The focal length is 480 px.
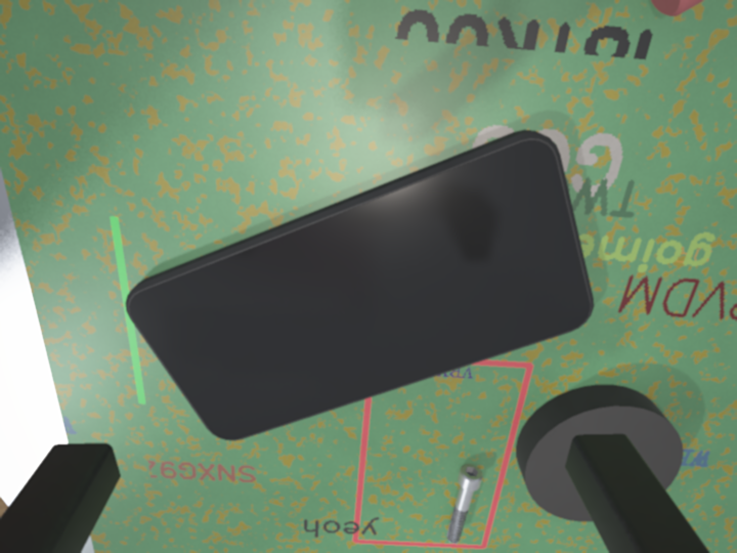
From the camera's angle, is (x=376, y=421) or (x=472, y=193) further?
(x=376, y=421)

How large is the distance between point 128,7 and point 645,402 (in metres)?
0.211

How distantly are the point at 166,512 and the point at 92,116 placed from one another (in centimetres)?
16.6

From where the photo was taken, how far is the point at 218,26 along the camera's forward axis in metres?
0.132

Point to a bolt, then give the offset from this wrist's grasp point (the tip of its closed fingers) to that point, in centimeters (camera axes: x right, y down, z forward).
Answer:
(463, 500), offset (4.4, 5.4, 9.5)

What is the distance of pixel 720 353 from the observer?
0.583 ft

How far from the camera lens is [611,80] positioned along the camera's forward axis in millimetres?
138

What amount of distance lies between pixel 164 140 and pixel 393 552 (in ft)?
0.657

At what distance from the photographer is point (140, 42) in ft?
0.439

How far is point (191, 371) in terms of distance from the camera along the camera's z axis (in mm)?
170

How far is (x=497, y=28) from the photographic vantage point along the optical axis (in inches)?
5.23

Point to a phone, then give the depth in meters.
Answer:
(374, 290), 0.157 meters

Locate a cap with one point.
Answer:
(591, 417)

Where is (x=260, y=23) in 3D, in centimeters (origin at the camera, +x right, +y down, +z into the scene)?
(-3.0, -7.0, 13.2)

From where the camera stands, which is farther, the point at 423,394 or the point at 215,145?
the point at 423,394

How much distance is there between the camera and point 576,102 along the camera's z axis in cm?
14.1

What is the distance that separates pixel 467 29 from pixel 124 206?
0.384ft

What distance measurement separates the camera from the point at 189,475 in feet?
0.662

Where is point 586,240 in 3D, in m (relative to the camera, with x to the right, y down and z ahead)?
(0.072, -0.012, 0.159)

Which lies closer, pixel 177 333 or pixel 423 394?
pixel 177 333
